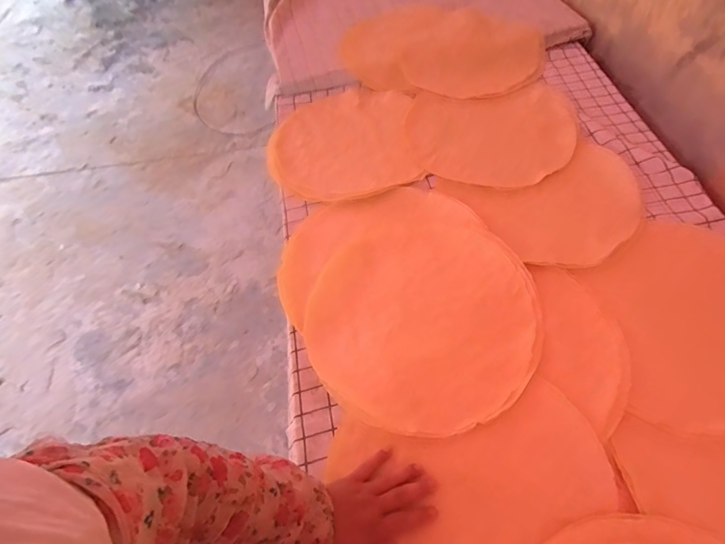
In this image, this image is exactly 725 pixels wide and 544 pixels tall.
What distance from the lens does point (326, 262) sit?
2.345ft

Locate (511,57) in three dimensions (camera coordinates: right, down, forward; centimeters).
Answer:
(37.4, -53.7, 100.4)

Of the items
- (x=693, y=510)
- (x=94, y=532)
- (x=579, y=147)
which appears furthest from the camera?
(x=579, y=147)

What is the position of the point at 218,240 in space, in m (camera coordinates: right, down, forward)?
(-0.613, -0.135, 1.795)

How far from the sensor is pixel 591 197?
0.751 metres

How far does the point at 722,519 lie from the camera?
459mm

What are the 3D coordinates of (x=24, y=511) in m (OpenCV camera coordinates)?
(-0.160, 0.114, 0.204)

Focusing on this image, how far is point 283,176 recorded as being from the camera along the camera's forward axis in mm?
869

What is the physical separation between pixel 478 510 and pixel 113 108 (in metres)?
2.725

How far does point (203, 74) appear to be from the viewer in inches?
94.47

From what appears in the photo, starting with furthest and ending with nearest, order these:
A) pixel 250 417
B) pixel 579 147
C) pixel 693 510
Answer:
pixel 250 417
pixel 579 147
pixel 693 510

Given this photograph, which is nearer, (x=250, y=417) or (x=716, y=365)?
(x=716, y=365)

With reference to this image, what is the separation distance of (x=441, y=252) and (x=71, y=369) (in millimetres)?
1547

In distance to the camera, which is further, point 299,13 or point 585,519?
point 299,13

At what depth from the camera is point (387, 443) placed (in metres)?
0.558

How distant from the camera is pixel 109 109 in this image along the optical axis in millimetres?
2396

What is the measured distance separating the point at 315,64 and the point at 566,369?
902 mm

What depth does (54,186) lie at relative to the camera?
2159 mm

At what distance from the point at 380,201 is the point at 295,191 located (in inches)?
7.25

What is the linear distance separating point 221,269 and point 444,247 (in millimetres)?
1219

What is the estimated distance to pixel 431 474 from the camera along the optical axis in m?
0.531

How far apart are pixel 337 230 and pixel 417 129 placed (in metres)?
0.327

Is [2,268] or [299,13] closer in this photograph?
[299,13]
